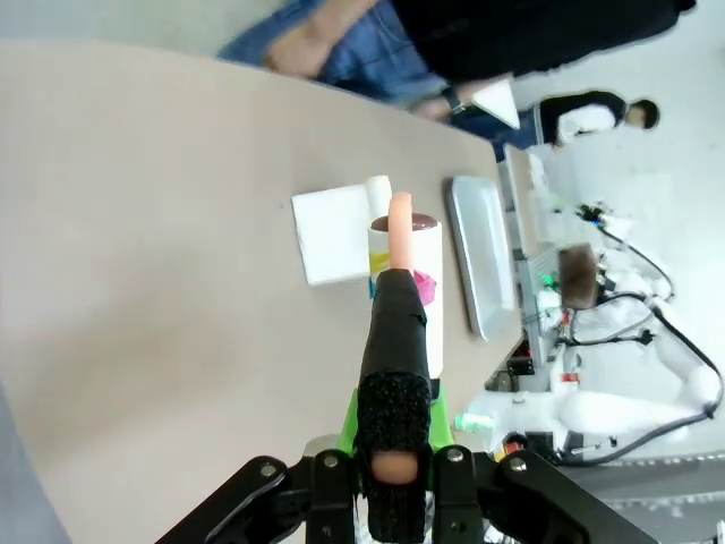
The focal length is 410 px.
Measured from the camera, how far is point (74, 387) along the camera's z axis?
0.817ft

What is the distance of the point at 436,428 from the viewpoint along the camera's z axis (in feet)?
0.375

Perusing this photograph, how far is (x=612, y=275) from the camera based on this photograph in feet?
3.288

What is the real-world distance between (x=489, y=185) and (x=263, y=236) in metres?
0.751

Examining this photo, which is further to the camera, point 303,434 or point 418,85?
point 418,85

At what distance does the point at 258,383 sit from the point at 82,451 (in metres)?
0.191

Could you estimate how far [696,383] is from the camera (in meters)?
0.752

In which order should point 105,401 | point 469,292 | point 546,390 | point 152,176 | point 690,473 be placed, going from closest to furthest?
point 105,401
point 152,176
point 469,292
point 546,390
point 690,473

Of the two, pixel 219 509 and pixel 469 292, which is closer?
pixel 219 509

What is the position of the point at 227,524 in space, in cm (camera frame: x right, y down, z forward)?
(-3.0, 5.3, 7.5)

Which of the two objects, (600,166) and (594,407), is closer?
(594,407)

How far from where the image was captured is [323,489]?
8.8 cm

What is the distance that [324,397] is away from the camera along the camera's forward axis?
47.2 centimetres

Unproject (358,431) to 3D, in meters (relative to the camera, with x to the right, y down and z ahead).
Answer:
(-0.001, 0.042, 0.108)

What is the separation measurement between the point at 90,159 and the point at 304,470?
30.6 centimetres

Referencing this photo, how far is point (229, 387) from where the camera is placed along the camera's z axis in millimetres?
368

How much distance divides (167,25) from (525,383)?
2413mm

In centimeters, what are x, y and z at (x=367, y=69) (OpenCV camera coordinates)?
(0.7, -36.5, 65.9)

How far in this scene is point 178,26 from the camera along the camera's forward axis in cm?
120.0

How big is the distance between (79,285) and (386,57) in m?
0.589

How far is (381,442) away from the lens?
0.336ft

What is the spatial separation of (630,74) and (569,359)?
2.789m

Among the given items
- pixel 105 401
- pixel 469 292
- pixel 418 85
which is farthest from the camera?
pixel 469 292
